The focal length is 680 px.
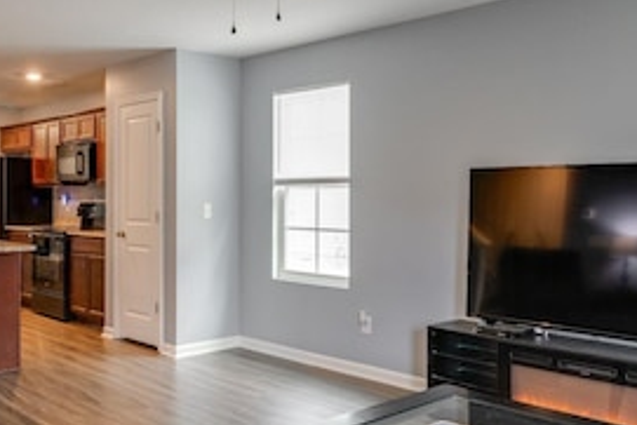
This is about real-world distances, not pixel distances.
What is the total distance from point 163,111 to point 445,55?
227cm

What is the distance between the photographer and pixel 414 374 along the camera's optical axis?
4.71 m

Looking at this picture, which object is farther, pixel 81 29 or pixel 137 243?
pixel 137 243

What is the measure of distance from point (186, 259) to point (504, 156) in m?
2.55

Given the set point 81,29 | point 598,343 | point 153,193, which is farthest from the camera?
point 153,193

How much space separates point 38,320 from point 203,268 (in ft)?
8.09

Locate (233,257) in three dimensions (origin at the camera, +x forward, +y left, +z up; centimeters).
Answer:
(583, 76, -39)

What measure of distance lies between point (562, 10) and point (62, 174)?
525cm

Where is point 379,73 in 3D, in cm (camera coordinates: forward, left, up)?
(490, -39, 97)

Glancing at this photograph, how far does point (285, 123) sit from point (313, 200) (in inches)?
27.5

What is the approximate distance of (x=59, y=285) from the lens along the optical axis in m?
6.85

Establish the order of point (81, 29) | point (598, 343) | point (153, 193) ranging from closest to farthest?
point (598, 343), point (81, 29), point (153, 193)

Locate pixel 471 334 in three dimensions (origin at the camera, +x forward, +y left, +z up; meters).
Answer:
(4.00, -0.82, -0.69)

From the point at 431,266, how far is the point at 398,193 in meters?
0.55

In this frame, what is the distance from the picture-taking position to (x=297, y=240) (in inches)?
218

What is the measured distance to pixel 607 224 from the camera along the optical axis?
374 centimetres

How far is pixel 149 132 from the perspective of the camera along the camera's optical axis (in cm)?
560

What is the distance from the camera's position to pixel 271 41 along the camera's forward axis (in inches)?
204

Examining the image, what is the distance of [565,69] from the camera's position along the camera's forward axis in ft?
13.4

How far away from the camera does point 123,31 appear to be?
4.75m

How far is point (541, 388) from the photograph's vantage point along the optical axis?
12.4ft

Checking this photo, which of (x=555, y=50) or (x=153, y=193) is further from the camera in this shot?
(x=153, y=193)

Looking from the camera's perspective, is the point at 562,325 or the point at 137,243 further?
the point at 137,243
